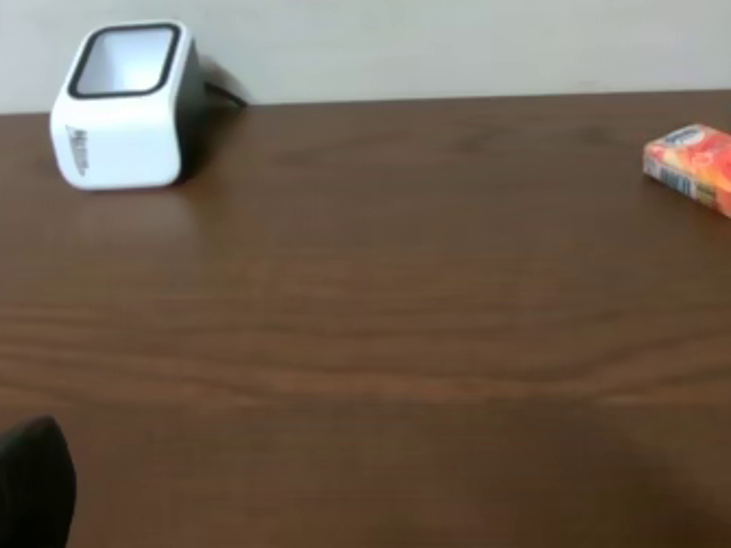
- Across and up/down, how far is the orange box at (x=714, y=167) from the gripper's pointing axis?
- Right by 17.9 centimetres / down by 8.5 centimetres.
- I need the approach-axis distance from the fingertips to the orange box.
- Around 32.9 centimetres.
